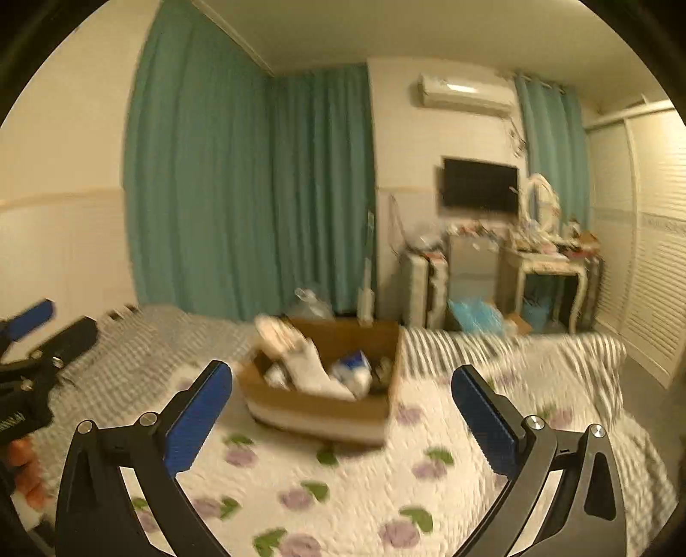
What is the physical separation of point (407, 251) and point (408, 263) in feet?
0.656

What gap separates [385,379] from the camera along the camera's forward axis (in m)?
0.423

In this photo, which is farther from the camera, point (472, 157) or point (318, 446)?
point (472, 157)

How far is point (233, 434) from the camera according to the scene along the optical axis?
1.141 feet

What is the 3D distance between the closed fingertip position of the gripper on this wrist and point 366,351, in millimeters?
357

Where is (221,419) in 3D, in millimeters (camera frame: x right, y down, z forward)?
(-204, 222, 374)

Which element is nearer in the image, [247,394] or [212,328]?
[247,394]

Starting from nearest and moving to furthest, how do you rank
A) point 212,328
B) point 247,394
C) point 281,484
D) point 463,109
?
point 281,484 → point 247,394 → point 212,328 → point 463,109

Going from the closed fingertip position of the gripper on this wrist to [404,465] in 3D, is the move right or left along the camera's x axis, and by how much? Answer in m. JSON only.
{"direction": "right", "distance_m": 0.085}

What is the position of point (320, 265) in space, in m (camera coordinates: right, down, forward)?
(-0.200, -0.202, 2.348)

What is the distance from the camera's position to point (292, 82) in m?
1.906

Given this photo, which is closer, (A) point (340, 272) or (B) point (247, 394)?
(B) point (247, 394)

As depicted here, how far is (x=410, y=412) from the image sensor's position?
395 mm

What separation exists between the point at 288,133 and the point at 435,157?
1.301 meters

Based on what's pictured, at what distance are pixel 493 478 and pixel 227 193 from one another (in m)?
1.807

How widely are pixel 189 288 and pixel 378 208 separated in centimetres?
157.2

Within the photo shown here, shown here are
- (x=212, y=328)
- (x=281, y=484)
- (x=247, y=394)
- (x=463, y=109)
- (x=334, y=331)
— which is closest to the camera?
(x=281, y=484)

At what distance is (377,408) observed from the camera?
28.9cm

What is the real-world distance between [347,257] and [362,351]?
187.4cm

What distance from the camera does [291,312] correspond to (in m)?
1.789

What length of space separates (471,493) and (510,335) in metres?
1.449

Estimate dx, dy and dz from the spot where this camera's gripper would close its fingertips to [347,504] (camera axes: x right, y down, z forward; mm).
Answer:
(5, 228, 113)

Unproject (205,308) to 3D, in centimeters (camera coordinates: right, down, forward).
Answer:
(-77.7, 11.9, 136.0)

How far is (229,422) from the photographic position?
371 mm

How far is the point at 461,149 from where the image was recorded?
1839 millimetres

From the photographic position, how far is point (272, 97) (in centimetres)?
192.2

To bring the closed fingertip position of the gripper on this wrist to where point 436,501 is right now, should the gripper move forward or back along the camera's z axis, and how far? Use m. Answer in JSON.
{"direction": "forward", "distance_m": 0.103}
